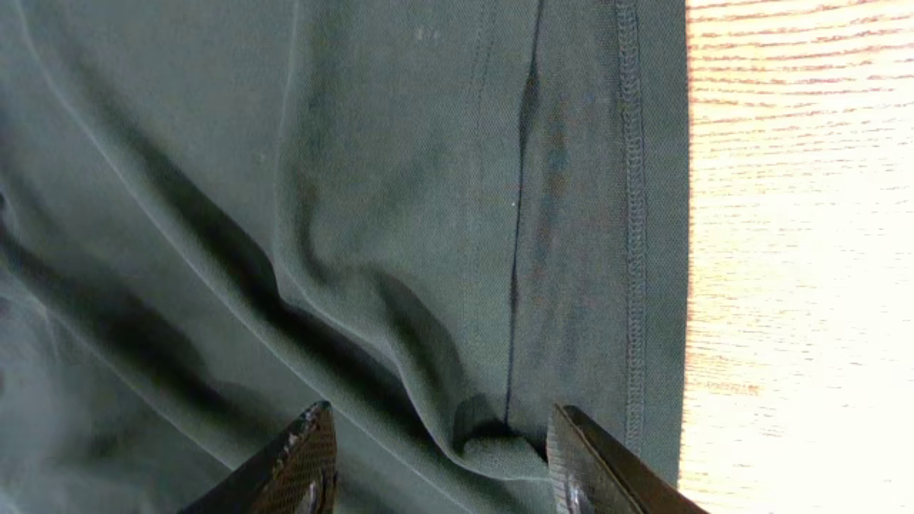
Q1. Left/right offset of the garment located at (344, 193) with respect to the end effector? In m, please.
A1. Left by 0.046 metres

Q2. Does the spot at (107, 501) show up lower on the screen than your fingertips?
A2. Yes

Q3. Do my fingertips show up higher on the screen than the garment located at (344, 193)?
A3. No

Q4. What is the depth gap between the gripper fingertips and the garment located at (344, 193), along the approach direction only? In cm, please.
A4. ~11.6 centimetres

